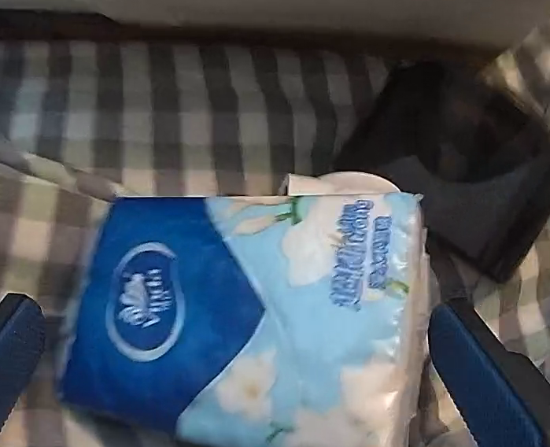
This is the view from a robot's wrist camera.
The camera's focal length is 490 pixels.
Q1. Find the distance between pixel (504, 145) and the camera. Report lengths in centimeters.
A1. 13.8 cm

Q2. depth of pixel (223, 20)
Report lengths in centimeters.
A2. 14.5 cm

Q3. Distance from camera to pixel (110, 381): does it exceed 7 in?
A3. No

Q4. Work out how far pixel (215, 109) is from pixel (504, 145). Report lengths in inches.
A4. 3.7 in

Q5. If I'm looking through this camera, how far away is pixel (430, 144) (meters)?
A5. 0.146 m

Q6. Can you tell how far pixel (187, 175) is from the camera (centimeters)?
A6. 14.7 cm

